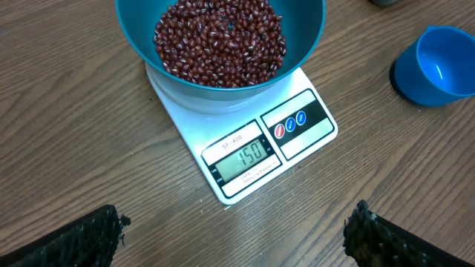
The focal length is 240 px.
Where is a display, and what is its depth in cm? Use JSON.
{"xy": [251, 154], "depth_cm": 24.8}
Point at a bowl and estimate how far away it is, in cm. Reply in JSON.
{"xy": [139, 12], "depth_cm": 20.9}
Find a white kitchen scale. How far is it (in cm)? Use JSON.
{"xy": [251, 136], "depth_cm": 25.0}
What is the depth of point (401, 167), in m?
0.278
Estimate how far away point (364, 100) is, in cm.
29.5
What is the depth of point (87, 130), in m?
0.254
